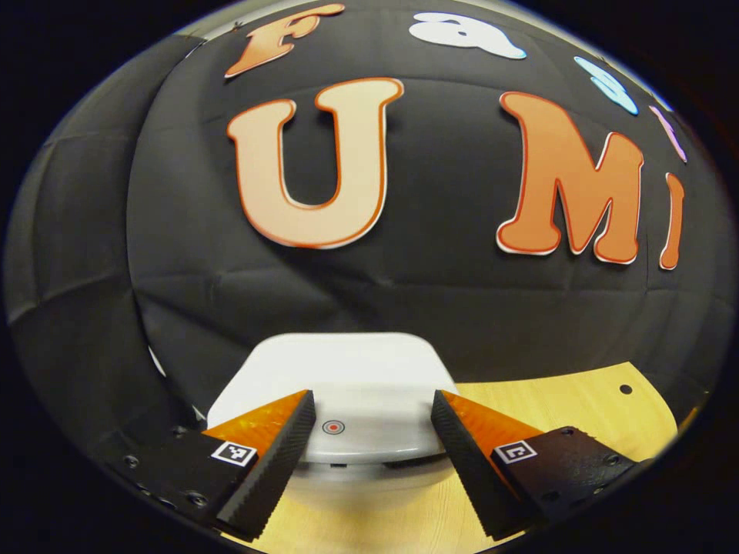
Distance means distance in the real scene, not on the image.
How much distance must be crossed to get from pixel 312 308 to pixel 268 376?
0.258 m

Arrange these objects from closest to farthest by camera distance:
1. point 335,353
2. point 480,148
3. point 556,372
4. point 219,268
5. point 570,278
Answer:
1. point 335,353
2. point 480,148
3. point 570,278
4. point 219,268
5. point 556,372

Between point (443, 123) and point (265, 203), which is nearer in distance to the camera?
point (443, 123)

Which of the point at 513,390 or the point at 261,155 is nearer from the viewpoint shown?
the point at 261,155

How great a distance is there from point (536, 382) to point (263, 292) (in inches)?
28.49

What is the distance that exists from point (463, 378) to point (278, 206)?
1.904 ft

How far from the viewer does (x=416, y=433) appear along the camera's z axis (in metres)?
0.145

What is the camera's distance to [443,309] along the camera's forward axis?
41.3 centimetres

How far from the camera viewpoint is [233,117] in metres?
0.335

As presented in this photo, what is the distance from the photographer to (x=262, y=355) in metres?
0.246

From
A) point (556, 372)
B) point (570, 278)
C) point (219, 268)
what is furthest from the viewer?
point (556, 372)

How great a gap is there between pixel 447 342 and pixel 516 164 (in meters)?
0.384

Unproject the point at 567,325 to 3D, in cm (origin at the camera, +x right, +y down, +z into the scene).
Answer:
(42.3, 11.6, 39.0)

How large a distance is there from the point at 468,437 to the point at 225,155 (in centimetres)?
55.8

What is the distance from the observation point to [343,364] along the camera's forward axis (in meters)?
0.241

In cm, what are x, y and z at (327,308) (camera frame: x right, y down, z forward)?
(-8.0, 6.9, 46.2)

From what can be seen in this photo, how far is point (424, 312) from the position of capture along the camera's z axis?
0.423m

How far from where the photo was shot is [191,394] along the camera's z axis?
1.771 feet

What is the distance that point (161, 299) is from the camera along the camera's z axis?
1.440 feet

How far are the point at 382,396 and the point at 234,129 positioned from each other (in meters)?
0.542

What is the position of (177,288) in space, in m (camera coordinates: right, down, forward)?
(-0.441, 0.029, 0.440)

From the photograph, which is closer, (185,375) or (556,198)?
(556,198)

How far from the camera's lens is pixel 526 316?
395 mm
